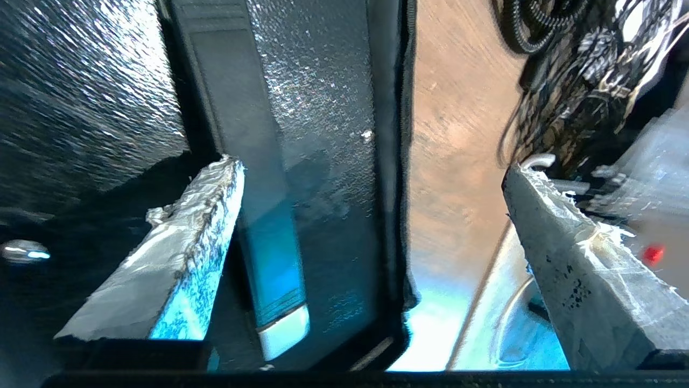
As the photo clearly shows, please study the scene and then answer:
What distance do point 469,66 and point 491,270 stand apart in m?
0.406

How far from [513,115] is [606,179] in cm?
19.1

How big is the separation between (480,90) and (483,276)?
1.168 feet

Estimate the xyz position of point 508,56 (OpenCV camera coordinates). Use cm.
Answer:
(25.7, -22.2, 54.7)

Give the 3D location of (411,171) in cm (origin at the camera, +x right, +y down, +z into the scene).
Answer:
(8.4, -3.3, 45.2)

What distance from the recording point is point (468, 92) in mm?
497

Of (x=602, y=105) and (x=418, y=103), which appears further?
(x=602, y=105)

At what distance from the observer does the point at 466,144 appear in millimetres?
522

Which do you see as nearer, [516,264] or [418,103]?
[418,103]

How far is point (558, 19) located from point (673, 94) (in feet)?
1.475

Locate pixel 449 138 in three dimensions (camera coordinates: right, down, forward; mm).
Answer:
(146, -83, 492)

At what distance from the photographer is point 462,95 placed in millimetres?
489

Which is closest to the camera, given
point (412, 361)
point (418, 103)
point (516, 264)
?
point (418, 103)

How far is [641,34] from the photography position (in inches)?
26.03

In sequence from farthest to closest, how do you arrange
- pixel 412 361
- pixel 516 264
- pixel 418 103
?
pixel 516 264 → pixel 412 361 → pixel 418 103

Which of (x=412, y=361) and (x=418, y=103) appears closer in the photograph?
(x=418, y=103)

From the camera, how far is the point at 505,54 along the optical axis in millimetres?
538

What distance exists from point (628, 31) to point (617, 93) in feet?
0.394

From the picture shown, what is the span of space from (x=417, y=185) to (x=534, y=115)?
32.4 centimetres

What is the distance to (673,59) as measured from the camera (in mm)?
763

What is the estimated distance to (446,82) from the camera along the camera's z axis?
460 millimetres

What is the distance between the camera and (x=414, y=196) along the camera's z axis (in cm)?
46.7

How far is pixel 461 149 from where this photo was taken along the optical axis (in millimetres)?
516
